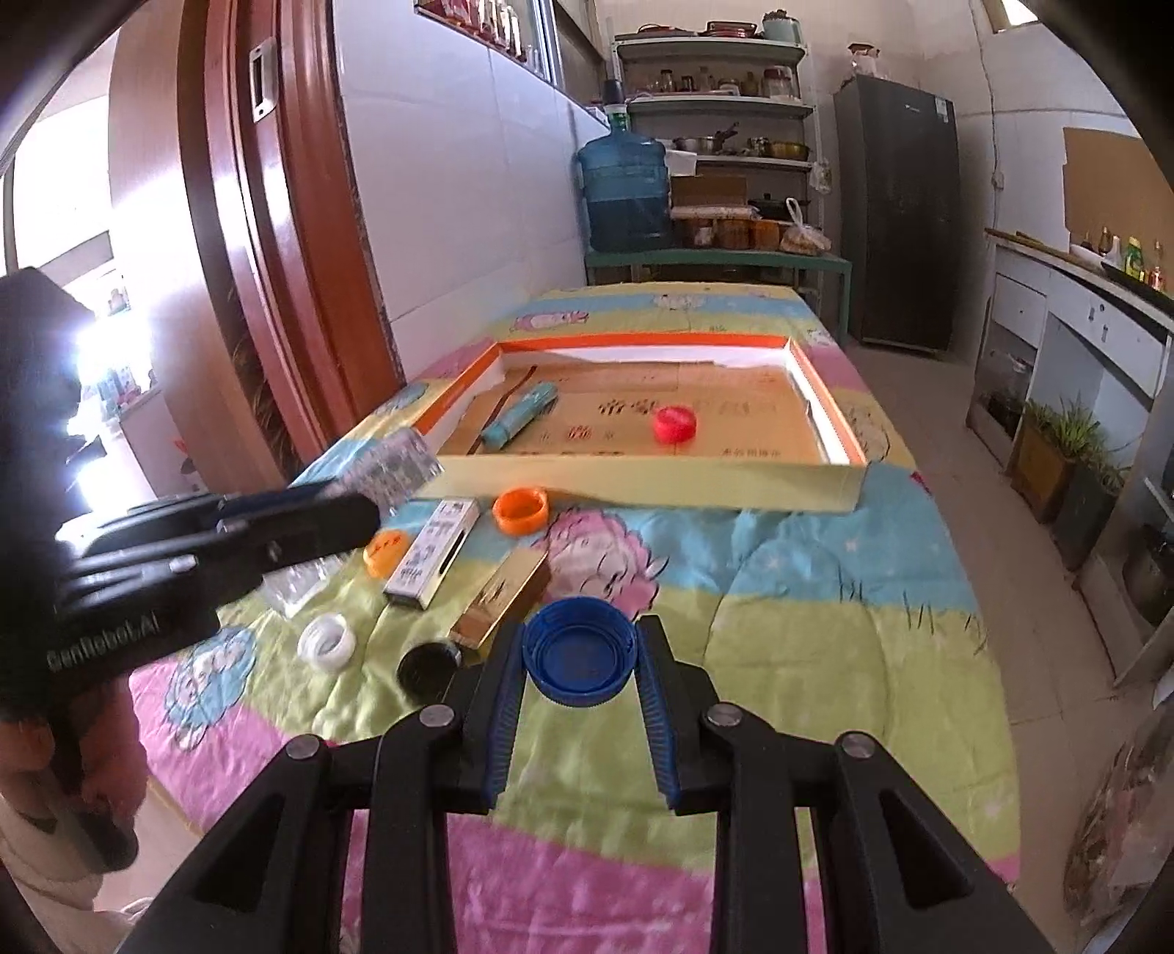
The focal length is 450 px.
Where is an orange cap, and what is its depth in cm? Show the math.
Position in the image: (523, 508)
Edge pixels: (494, 518), (548, 505)
Apparent size = sqrt((548 - 494)**2 + (518 - 505)**2) = 56 px
Real size ~ 3.2 cm
Distance from the camera = focal length * real size / apparent size = 450 * 3.2 / 56 = 25.7 cm
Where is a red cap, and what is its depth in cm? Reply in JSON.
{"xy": [674, 425], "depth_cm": 29.6}
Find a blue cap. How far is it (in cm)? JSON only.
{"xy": [577, 643], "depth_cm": 11.9}
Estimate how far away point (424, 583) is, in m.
0.217
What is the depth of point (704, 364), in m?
0.406
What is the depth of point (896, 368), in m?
1.648
